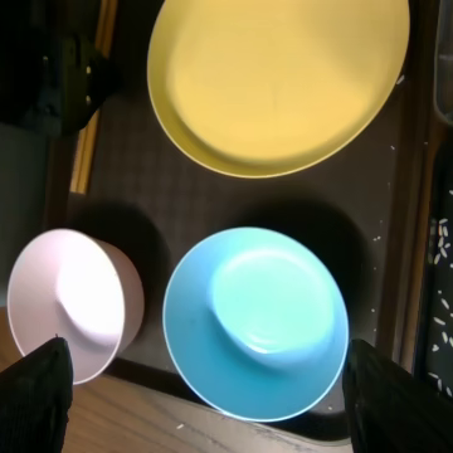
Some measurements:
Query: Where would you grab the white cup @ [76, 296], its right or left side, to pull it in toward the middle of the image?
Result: Right.
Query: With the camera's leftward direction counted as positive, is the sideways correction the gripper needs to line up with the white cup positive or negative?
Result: Positive.
